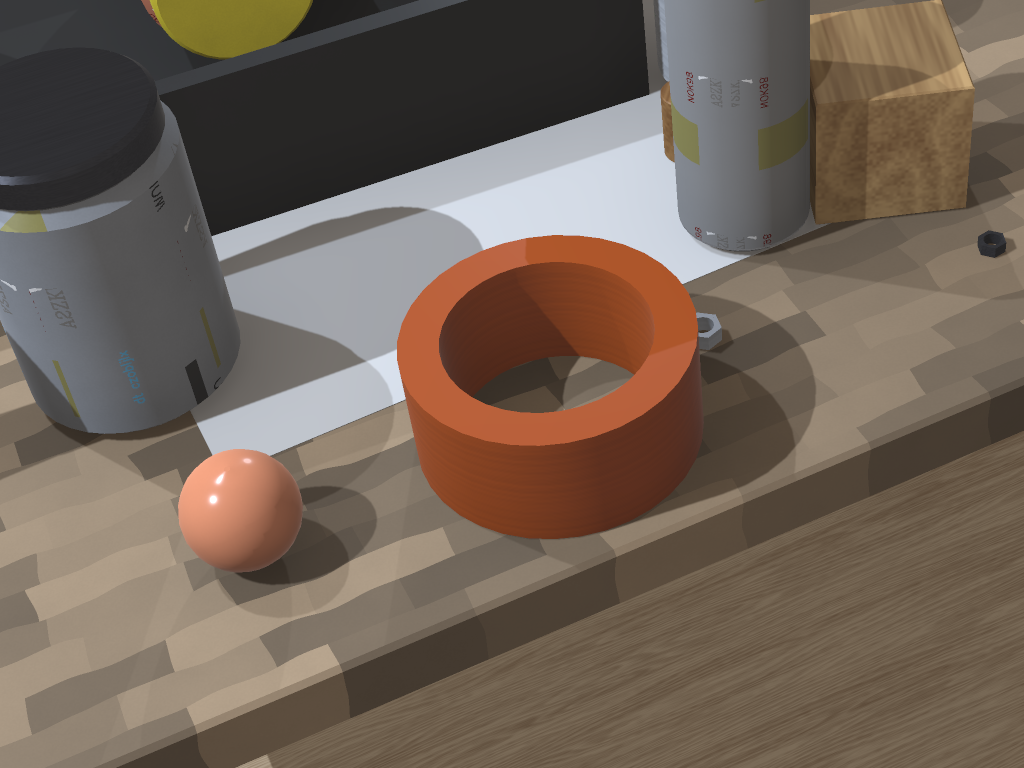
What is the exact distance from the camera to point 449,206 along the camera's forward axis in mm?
778

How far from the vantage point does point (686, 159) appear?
0.71m

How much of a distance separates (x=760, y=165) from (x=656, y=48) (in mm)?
158

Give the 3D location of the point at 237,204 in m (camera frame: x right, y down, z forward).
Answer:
(-0.115, -0.075, 0.776)

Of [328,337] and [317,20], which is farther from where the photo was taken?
[317,20]

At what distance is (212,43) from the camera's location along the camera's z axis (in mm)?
842

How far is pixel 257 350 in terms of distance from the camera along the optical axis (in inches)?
28.69

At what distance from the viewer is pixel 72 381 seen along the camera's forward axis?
0.68m

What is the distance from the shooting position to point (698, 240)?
0.74 meters

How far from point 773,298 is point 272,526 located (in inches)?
8.66

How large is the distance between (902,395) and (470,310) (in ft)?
0.53

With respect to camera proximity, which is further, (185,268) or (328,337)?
(328,337)

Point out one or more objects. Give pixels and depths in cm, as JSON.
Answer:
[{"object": "jar", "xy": [105, 247], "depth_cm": 63.6}, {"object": "nut", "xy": [991, 239], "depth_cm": 72.3}]

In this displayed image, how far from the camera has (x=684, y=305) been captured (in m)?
0.65

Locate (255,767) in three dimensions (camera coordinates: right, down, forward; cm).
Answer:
(-18.6, 27.8, 134.1)

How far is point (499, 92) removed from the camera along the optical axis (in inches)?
30.98

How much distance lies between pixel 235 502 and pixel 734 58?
23.8 cm

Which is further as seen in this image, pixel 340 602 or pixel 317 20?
pixel 317 20
